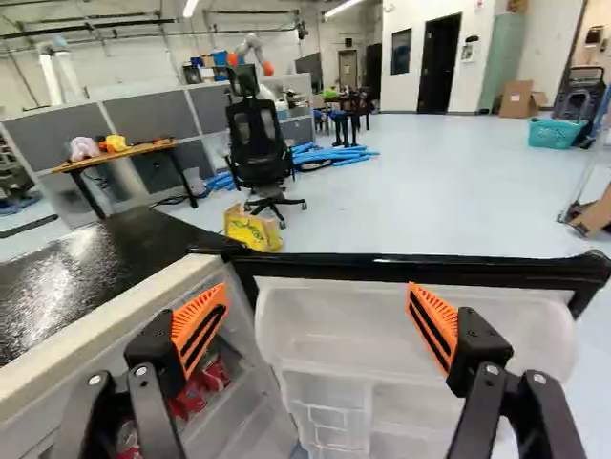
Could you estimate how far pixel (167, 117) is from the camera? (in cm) 250.5 cm.
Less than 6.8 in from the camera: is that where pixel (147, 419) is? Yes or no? Yes.
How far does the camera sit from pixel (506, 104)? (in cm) 452.4 cm.
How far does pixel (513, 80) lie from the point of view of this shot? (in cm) 474.9 cm.
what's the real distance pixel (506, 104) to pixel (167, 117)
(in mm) 6056 mm.
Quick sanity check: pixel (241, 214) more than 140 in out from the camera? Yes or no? No.
